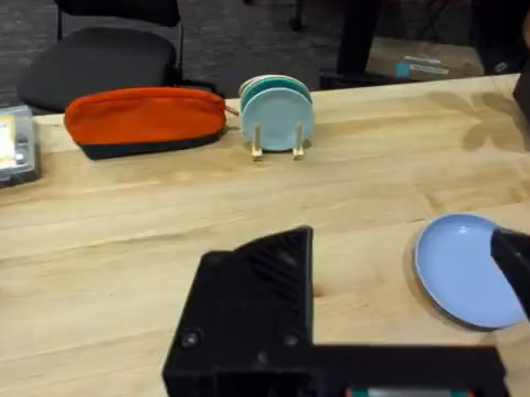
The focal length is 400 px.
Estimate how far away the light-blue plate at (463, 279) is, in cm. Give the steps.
True span ≈ 16.9 cm
Opposite edges: (447, 215), (481, 327)
Apparent span = √((481 − 447)² + (327 − 215)²) = 117 px
Distance = focal length × true span / apparent span = 400 × 16.9 / 117 = 57.8 cm
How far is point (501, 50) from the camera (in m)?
2.306
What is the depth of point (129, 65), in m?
1.399
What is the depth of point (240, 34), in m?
2.309
